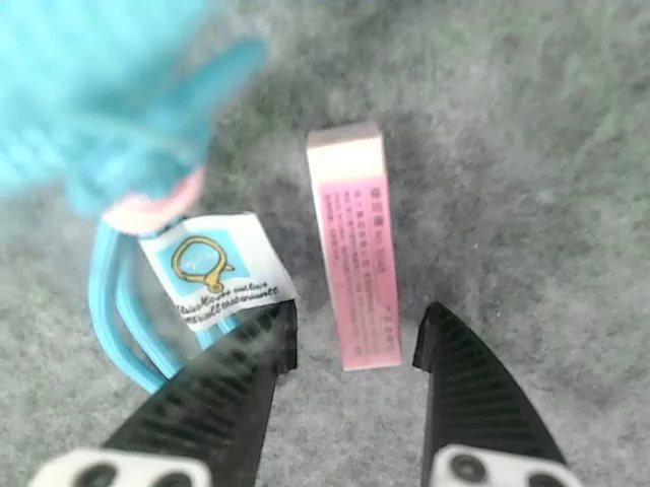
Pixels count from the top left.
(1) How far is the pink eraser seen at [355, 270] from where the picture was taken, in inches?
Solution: 4.3
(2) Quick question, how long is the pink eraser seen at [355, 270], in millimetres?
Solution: 63
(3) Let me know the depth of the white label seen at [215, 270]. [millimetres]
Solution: 114
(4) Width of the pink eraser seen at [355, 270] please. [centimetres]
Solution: 1.6
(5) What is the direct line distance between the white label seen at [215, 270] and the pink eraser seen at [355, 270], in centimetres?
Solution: 3.5
